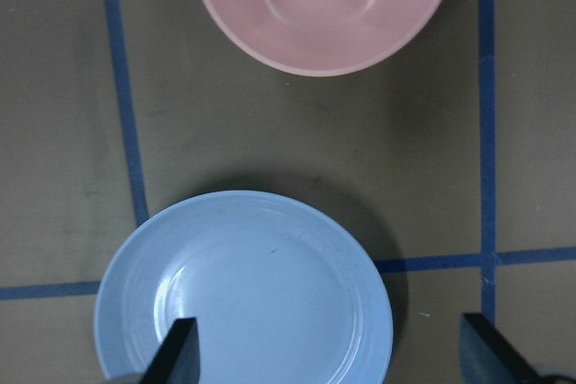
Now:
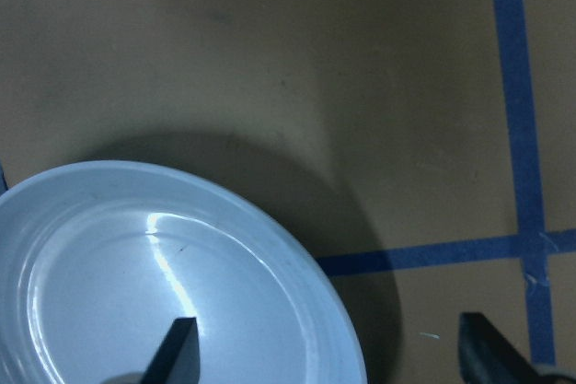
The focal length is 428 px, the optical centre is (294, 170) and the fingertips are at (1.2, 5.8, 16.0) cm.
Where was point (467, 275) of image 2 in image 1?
[450, 277]
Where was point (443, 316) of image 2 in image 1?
[433, 301]
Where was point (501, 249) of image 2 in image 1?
[470, 261]
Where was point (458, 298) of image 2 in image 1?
[443, 291]
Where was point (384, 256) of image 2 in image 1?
[402, 262]
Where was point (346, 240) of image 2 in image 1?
[381, 251]
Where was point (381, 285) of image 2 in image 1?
[398, 280]
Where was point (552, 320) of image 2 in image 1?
[495, 305]
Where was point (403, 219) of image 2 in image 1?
[416, 240]
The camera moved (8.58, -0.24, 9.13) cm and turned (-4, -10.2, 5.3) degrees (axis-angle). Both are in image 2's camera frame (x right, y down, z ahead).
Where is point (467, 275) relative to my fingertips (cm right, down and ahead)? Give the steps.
Match in image 1: (450, 277)
Lens distortion: small
Without the rotation = (450, 277) rotated by (4, 10.2, -5.3) degrees = (549, 234)
Parallax in x = 549 - 467 = 82 px
Pixels from centre = 549 - 294 = 255 px
Depth = (focal length · move right - pixels from centre · move ahead) / parallax = (428 · 8.58 - 255 · 9.13) / 82 = (3672.24 - 2328.15) / 82 = 1344.09 / 82 = 16.4 cm
Right of the camera = (x - centre x) · depth / focal length = (467 - 294) · 16.4 / 428 = 6.6 cm
Down from the camera = (y - centre y) · depth / focal length = (275 - 170) · 16.4 / 428 = 4.0 cm
Offset = (right, down, depth) - fingertips = (6.6, 4.0, 16.4) - (1.2, 5.8, 16.0) = (5.4, -1.8, 0.4) cm
Would closing now pinch that exact spot? no
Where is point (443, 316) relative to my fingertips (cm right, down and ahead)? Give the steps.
Match in image 1: (433, 301)
Lens distortion: small
Without the rotation = (433, 301) rotated by (4, 10.2, -5.3) degrees = (531, 260)
Parallax in x = 531 - 443 = 88 px
Pixels from centre = 531 - 294 = 237 px
Depth = (focal length · move right - pixels from centre · move ahead) / parallax = (428 · 8.58 - 237 · 9.13) / 88 = (3672.24 - 2163.81) / 88 = 1508.43 / 88 = 17.1 cm
Right of the camera = (x - centre x) · depth / focal length = (443 - 294) · 17.1 / 428 = 6.0 cm
Down from the camera = (y - centre y) · depth / focal length = (316 - 170) · 17.1 / 428 = 5.8 cm
Offset = (right, down, depth) - fingertips = (6.0, 5.8, 17.1) - (1.2, 5.8, 16.0) = (4.8, 0.0, 1.1) cm
Would closing now pinch that exact spot? maybe
